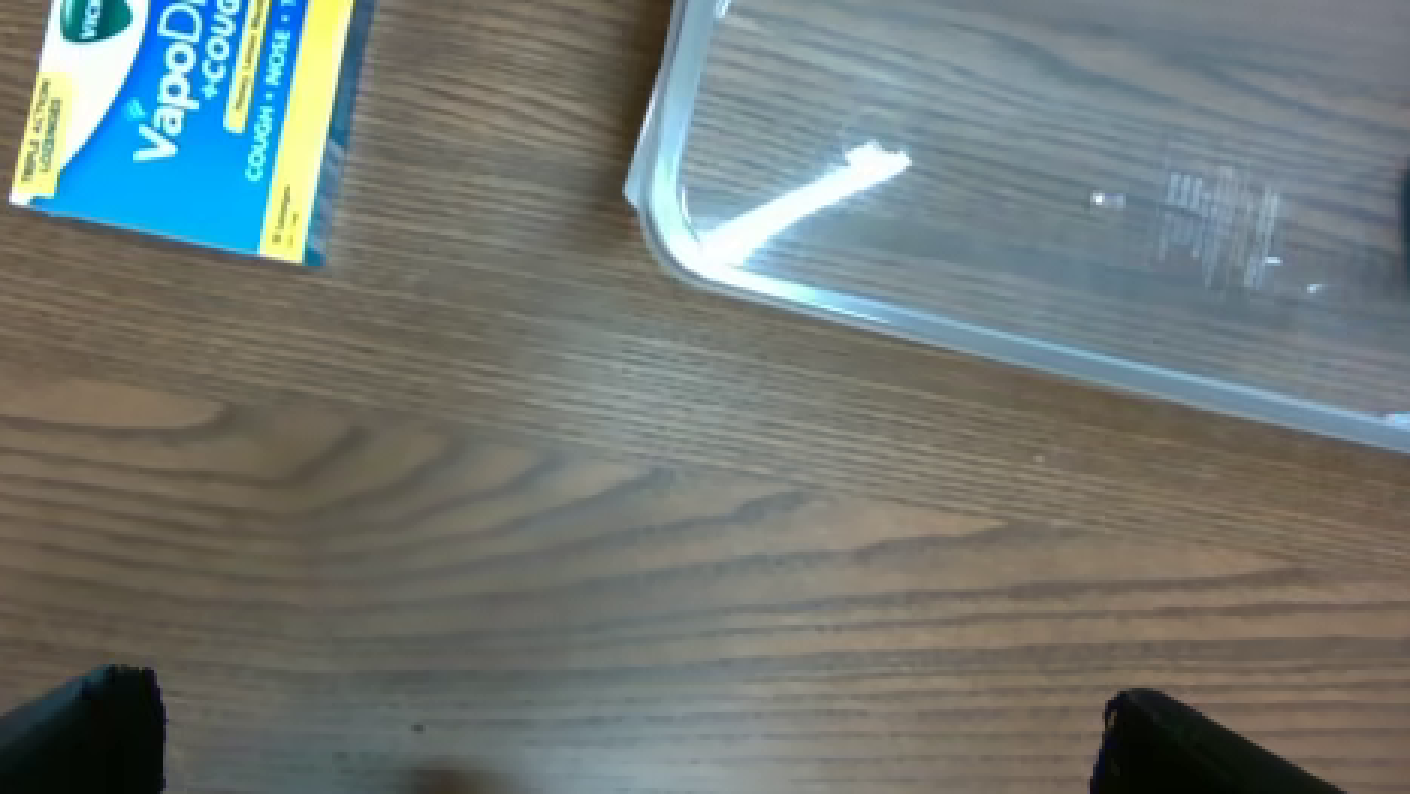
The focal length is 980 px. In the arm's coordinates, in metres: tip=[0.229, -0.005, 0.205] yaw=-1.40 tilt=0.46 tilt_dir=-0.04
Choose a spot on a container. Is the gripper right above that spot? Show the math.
Container: pixel (1082, 61)
Where the gripper would land: (548, 476)
Offset right in the image ≈ 0.175 m
Offset up in the image ≈ 0.138 m
Image right, in the arm's axes = (cos(yaw), sin(yaw)) = (cos(-1.40), sin(-1.40)) = (0.170, -0.985)
Image up, in the arm's axes = (-sin(yaw), cos(yaw)) = (0.985, 0.170)
Move = offset right × image right + offset up × image up = 0.175 × (0.170, -0.985) + 0.138 × (0.985, 0.170) = (0.166, -0.149) m
Goal = tip + move = (0.229, -0.005) + (0.166, -0.149) = (0.395, -0.154) m
Distance to move = √(0.166² + (-0.149)²) = 0.223 m
Lined up (within 0.02 m)? 0.223 ≥ 0.02, so no
